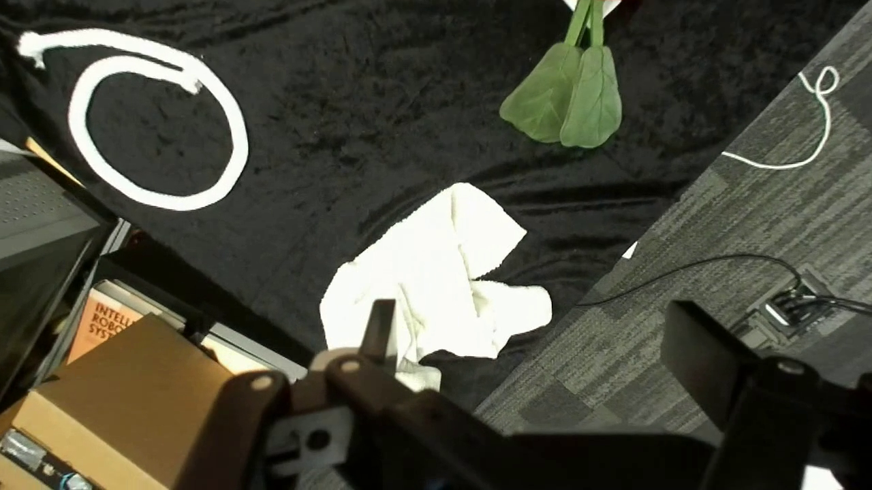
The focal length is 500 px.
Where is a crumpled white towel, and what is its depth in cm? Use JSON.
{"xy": [422, 273], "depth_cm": 51.2}
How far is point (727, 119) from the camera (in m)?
0.426
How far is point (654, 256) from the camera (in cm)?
137.1
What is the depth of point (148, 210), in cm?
53.8
